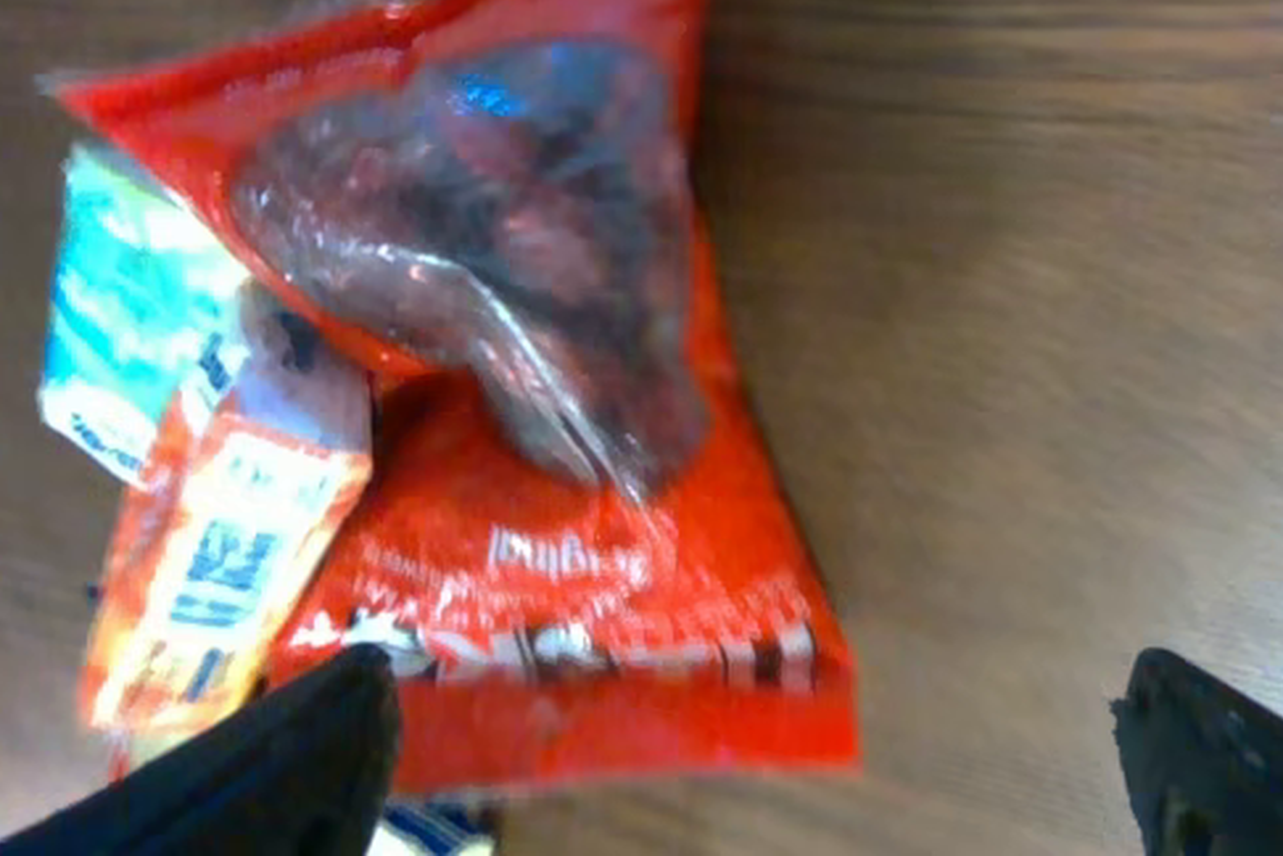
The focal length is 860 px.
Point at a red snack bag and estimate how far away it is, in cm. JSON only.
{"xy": [421, 146], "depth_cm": 13.2}
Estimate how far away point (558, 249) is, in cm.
13.0
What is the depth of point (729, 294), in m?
0.17
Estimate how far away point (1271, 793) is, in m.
0.07
